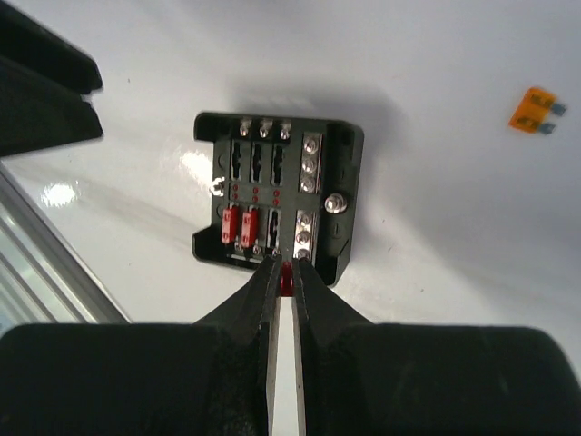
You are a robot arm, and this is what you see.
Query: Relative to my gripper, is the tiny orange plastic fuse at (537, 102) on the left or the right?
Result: right
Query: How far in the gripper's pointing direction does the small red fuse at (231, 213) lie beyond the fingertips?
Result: 5.1 centimeters
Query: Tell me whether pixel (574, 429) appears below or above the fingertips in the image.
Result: below
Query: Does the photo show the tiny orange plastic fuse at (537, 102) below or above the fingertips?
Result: above
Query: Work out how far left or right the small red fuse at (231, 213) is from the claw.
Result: left by 3.0 centimeters
